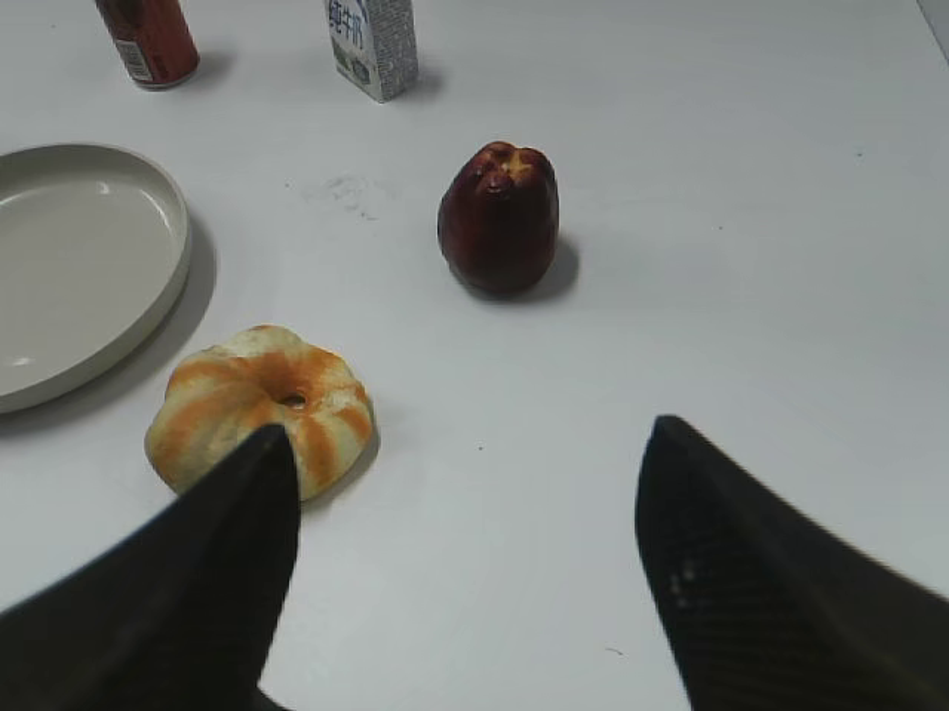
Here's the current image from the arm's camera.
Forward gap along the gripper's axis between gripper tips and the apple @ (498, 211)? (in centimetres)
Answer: 27.6 centimetres.
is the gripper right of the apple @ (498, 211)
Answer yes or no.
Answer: No.
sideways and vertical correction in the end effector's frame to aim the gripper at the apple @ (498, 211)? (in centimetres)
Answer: Right 2.0 centimetres; down 2.9 centimetres.
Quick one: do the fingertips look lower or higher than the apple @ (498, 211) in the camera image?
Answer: Lower.
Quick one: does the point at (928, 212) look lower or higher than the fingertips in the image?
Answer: Higher.
